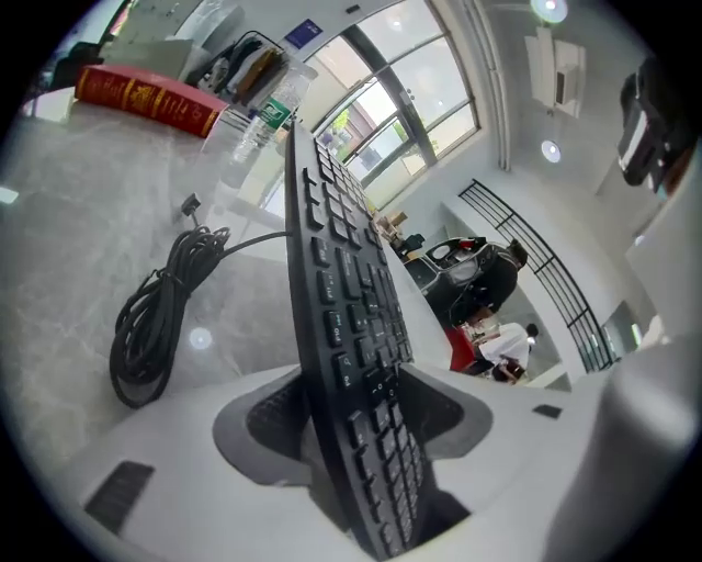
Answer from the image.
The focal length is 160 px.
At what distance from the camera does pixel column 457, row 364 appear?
1.24 metres
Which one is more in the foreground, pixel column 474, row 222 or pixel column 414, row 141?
Pixel column 414, row 141
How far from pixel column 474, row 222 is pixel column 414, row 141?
2.68 metres
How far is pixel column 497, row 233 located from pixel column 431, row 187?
2.18 metres
